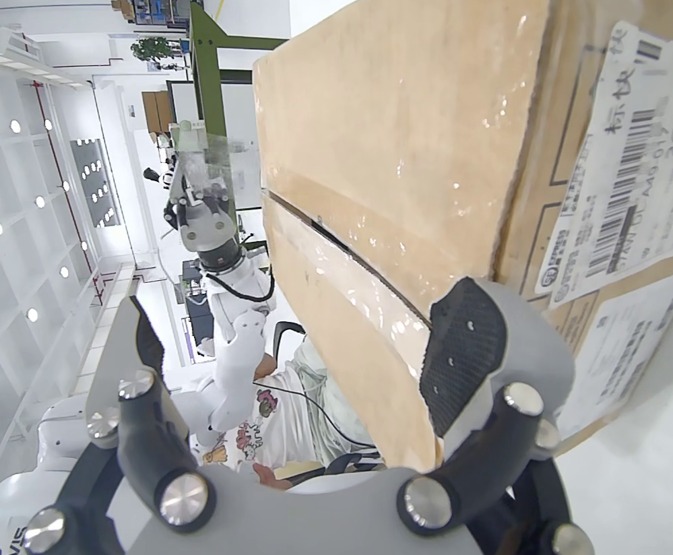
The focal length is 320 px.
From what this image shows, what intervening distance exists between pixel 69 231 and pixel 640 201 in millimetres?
7856

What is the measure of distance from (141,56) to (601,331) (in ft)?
24.209

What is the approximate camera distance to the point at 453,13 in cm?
9.2

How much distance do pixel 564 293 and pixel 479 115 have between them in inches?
2.84

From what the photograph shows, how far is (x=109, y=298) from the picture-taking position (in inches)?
236.28

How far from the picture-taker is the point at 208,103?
2.581ft

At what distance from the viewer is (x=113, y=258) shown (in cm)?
624.1

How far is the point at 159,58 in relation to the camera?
17.710ft

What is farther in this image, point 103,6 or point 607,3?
point 103,6

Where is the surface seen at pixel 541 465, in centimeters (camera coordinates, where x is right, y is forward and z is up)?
(4.7, 7.3, -4.4)

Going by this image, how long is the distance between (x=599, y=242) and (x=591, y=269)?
0.011m

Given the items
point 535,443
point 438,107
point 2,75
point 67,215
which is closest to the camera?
point 535,443

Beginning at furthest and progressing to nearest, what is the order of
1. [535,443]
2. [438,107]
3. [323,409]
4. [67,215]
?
[67,215], [323,409], [438,107], [535,443]

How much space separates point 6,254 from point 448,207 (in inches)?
258.71

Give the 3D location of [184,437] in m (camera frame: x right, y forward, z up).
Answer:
(-0.038, 0.077, -0.040)

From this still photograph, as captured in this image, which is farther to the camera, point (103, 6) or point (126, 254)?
point (126, 254)

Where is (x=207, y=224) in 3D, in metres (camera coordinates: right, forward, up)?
(-0.171, 0.409, 0.068)

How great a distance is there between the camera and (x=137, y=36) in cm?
506.8

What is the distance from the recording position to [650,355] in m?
0.192

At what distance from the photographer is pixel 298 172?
0.227 m

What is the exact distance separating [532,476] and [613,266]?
98mm

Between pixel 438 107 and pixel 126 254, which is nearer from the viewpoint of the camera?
pixel 438 107

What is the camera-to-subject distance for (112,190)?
6.038 m
